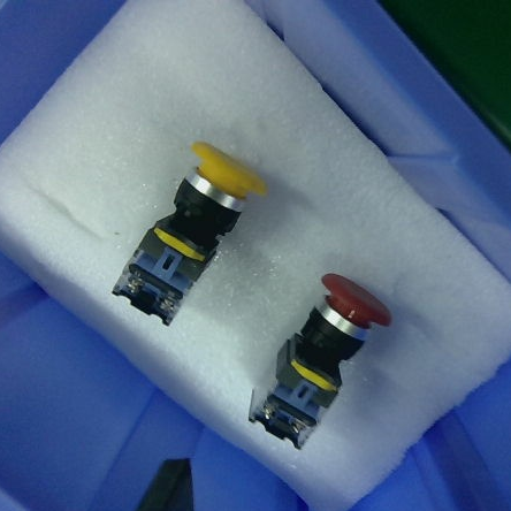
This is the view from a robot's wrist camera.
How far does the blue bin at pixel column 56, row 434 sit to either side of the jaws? Left: 11.4 cm.
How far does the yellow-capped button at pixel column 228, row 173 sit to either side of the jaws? Left: 4.8 cm.
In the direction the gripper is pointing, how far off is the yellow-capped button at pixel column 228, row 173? About 8.3 cm.
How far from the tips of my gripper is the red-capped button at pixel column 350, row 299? About 9.9 cm.
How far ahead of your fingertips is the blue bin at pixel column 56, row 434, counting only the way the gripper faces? About 5.1 cm.
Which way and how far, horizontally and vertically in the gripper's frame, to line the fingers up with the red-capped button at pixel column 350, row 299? Right: 0.6 cm, then up: 3.7 cm.
